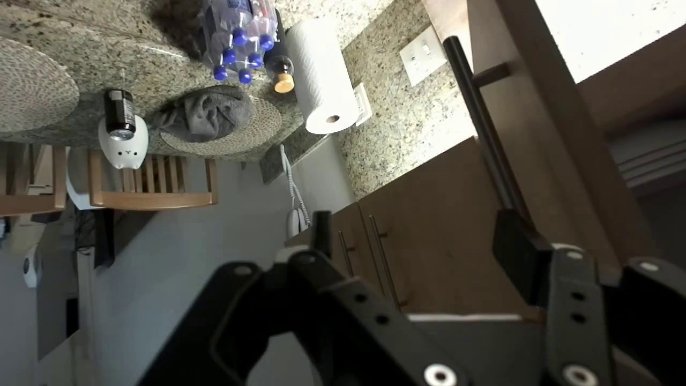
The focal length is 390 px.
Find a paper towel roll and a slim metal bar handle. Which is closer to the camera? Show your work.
Paper towel roll: at (327, 103), depth ≈ 100.9 cm
Slim metal bar handle: at (341, 239), depth ≈ 79.2 cm
Compare the depths: 79.2 < 100.9
Answer: slim metal bar handle
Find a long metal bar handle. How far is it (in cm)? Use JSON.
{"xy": [470, 82], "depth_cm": 26.4}
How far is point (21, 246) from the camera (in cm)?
310.8
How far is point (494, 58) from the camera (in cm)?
27.0
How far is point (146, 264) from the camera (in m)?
2.551
